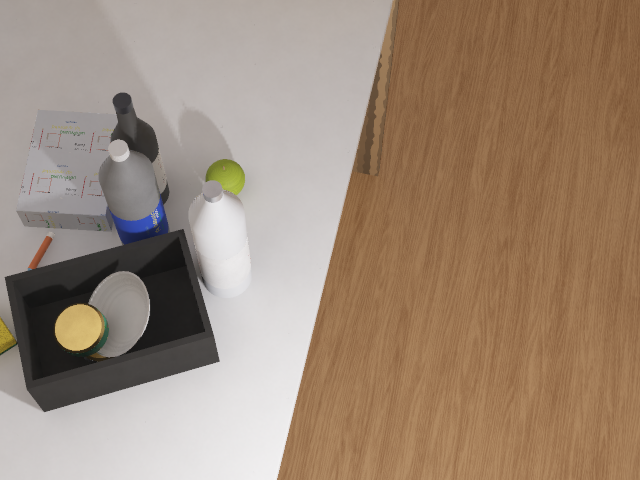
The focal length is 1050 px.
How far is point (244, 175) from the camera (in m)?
1.894
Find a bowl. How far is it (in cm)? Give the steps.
Pixel: (122, 311)
Endpoints: (113, 273), (127, 350)
Apparent size = sqrt((127 - 113)^2 + (350 - 273)^2) = 78 px
Real size: about 13.4 cm
Depth = focal length * real size / apparent size = 1050 * 13.4 / 78 = 180.4 cm
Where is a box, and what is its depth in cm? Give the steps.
Pixel: (66, 172)
Endpoints: (63, 228), (70, 112)
Apparent size = sqrt((70 - 63)^2 + (228 - 112)^2) = 116 px
Real size: about 22.0 cm
Depth = focal length * real size / apparent size = 1050 * 22.0 / 116 = 199.1 cm
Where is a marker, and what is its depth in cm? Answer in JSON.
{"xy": [41, 251], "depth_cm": 185.4}
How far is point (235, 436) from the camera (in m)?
1.722
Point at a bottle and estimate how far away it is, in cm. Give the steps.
Pixel: (132, 194)
Endpoints: (105, 196), (156, 182)
Apparent size = sqrt((156 - 105)^2 + (196 - 182)^2) = 53 px
Real size: about 8.3 cm
Depth = focal length * real size / apparent size = 1050 * 8.3 / 53 = 164.4 cm
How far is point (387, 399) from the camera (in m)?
2.537
